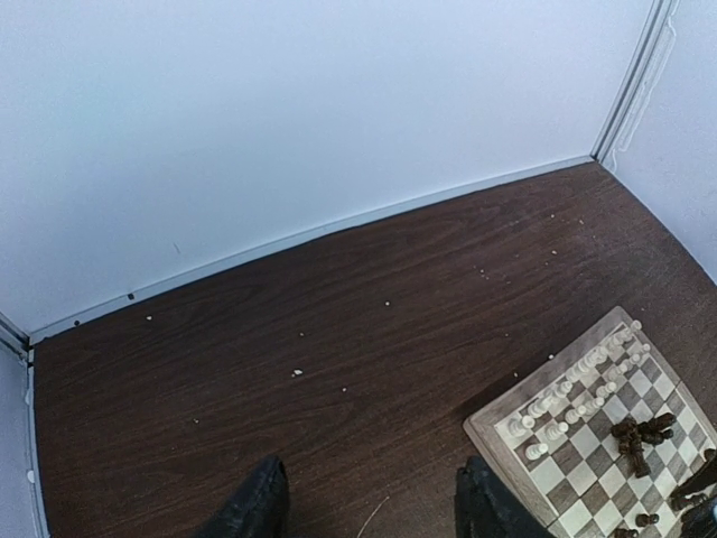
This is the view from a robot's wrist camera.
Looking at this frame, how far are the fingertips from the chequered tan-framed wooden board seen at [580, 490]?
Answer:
around 34.7 centimetres
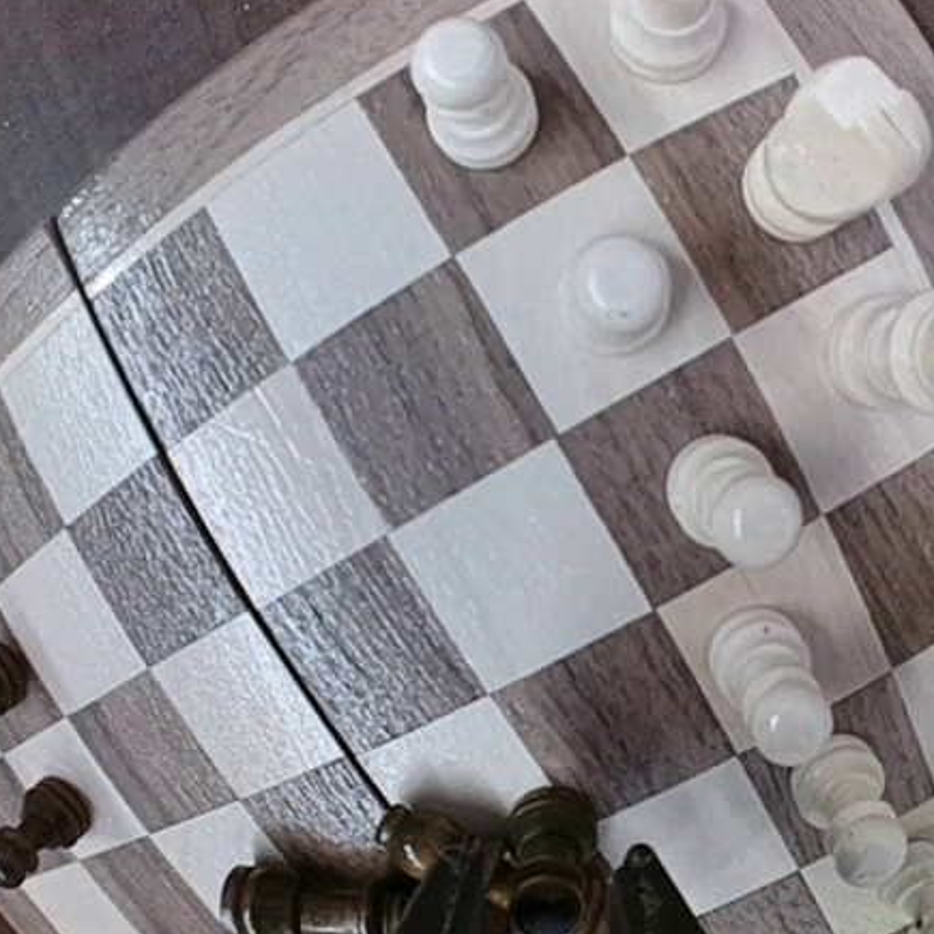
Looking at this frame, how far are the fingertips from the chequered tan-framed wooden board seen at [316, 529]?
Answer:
around 6.3 centimetres
